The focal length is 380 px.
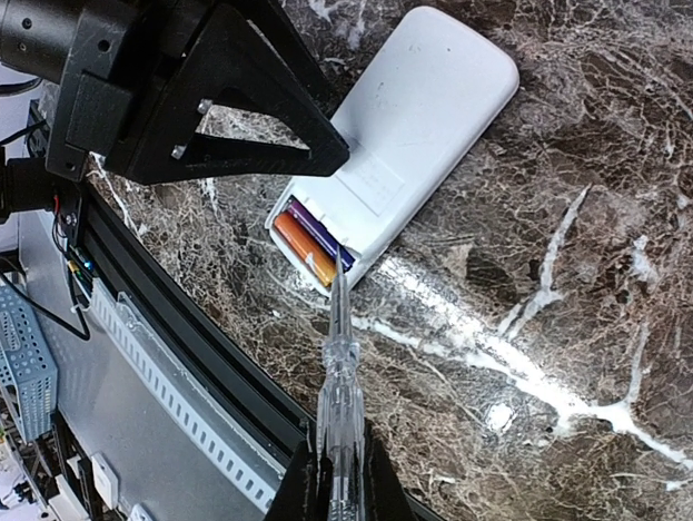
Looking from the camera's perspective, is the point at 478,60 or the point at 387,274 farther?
the point at 387,274

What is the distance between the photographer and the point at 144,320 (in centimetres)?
29.0

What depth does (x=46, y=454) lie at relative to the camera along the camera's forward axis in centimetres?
167.3

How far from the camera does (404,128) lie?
14.1cm

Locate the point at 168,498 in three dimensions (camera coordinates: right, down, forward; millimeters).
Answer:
(-202, 273, 345)

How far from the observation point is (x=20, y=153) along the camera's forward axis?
439 mm

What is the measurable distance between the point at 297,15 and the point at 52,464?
274.2cm

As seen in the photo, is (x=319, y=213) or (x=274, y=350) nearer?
(x=319, y=213)

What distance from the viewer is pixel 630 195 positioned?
118mm

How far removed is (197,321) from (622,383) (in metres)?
0.26

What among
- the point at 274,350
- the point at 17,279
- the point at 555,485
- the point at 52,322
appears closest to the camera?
the point at 555,485

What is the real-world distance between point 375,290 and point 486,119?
0.301ft

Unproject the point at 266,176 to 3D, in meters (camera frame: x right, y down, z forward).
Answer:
(-0.043, -0.046, 0.200)

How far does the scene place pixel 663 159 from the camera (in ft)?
0.35

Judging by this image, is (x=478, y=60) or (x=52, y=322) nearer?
(x=478, y=60)

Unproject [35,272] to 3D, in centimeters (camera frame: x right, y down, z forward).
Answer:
(-49.0, 1.8, 46.1)

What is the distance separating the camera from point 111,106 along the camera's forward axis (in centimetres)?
7.9

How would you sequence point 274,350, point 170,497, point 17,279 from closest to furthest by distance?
point 274,350 → point 170,497 → point 17,279

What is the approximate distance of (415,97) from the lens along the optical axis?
13.7 cm

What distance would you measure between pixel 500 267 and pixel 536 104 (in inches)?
2.70

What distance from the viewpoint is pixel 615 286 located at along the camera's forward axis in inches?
4.94

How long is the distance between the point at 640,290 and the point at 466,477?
4.88 inches

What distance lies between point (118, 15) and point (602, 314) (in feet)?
0.61
